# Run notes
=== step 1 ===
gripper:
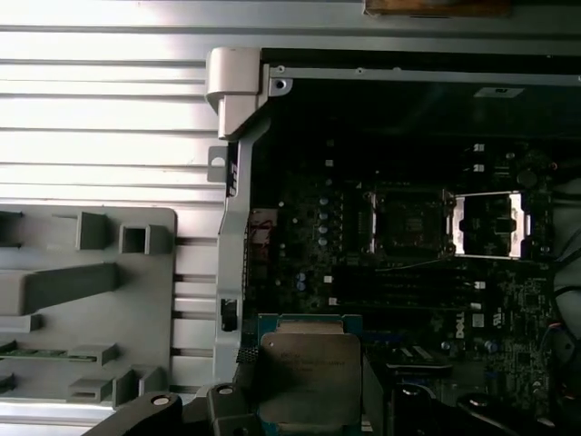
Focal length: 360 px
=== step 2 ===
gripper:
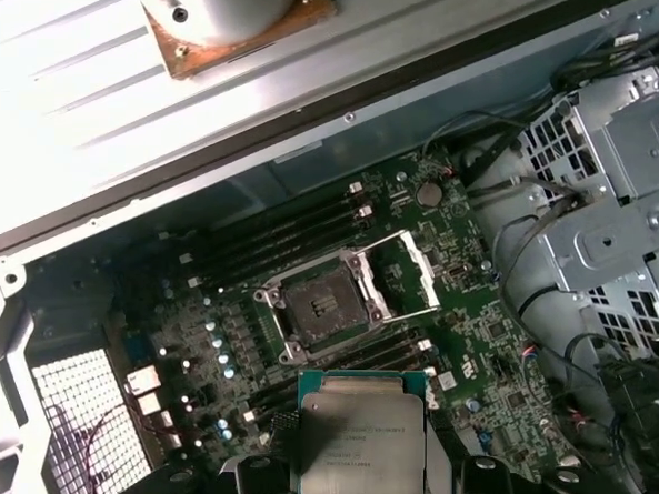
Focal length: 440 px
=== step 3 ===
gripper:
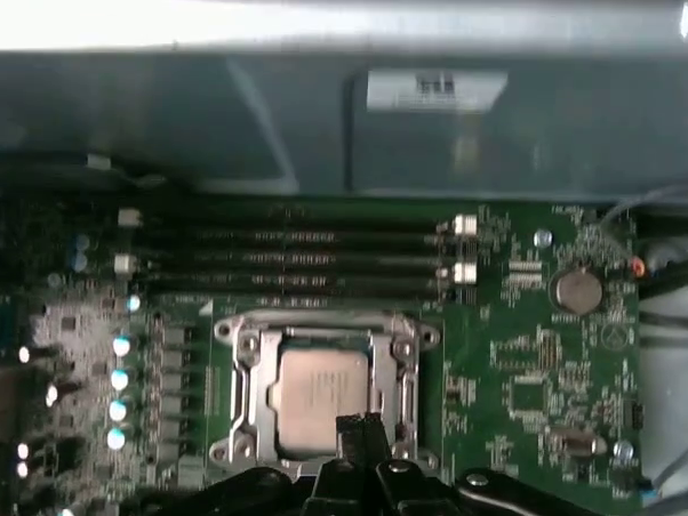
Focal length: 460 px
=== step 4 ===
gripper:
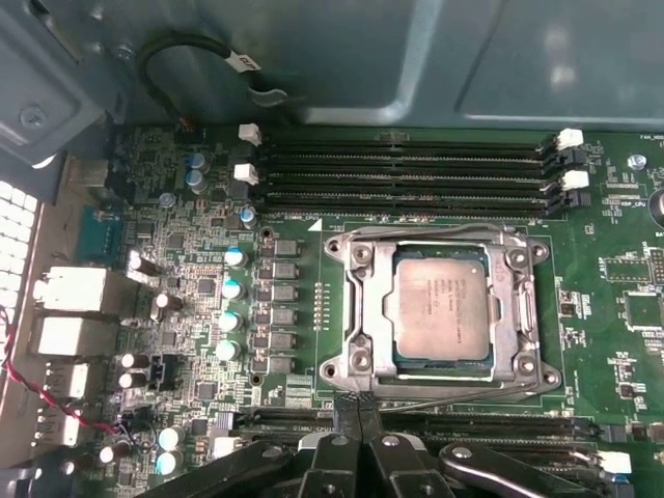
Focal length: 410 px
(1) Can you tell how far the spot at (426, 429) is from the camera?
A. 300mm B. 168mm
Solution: B. 168mm
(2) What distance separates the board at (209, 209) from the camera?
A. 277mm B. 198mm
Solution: B. 198mm
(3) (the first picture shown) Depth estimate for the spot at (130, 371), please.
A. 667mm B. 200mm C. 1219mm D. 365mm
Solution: D. 365mm
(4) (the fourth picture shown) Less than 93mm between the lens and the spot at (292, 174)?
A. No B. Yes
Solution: A. No
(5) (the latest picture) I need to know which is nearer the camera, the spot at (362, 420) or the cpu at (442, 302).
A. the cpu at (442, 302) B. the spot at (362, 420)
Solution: B. the spot at (362, 420)
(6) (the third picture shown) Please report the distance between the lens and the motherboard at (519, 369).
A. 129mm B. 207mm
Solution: B. 207mm
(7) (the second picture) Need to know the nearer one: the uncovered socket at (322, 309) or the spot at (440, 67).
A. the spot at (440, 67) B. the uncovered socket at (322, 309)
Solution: A. the spot at (440, 67)
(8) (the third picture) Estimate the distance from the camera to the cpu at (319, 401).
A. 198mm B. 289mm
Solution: A. 198mm
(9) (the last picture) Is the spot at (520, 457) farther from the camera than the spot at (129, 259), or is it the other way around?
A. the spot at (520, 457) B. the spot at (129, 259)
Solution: B. the spot at (129, 259)
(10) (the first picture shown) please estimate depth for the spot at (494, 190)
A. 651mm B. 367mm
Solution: B. 367mm
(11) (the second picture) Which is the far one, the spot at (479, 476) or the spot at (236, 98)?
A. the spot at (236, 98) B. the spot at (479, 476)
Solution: A. the spot at (236, 98)
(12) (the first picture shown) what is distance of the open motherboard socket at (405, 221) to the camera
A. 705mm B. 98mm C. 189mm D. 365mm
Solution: D. 365mm
